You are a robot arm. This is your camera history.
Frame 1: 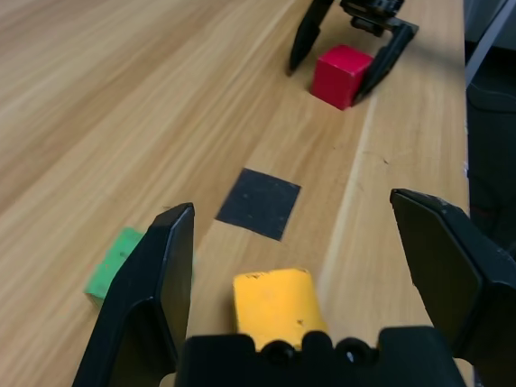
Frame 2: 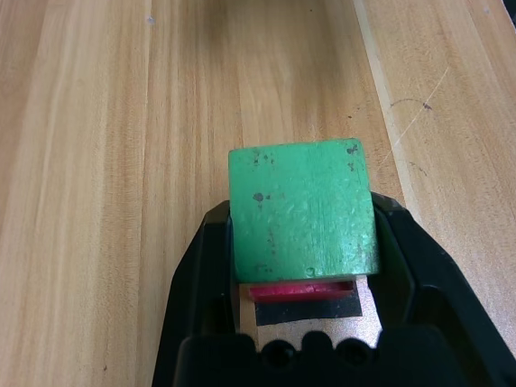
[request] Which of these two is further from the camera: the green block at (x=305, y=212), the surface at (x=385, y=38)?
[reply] When the green block at (x=305, y=212) and the surface at (x=385, y=38) are compared by camera distance, the farther is the surface at (x=385, y=38).
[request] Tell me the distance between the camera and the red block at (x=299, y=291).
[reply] Looking through the camera, the red block at (x=299, y=291) is about 4.8 inches away.
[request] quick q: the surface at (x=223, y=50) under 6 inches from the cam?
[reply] No.
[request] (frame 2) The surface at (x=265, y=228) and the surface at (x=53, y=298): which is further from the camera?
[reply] Of the two, the surface at (x=265, y=228) and the surface at (x=53, y=298), the farther is the surface at (x=53, y=298).
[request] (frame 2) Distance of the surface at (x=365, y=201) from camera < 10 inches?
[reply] Yes.
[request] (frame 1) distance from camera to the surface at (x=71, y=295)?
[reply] Relative to the camera, the surface at (x=71, y=295) sits at a depth of 8.1 inches.
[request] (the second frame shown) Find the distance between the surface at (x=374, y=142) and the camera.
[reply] The distance between the lens and the surface at (x=374, y=142) is 7.9 inches.
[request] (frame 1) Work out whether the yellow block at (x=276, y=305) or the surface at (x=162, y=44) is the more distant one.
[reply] Between the yellow block at (x=276, y=305) and the surface at (x=162, y=44), the more distant from the lens is the surface at (x=162, y=44).
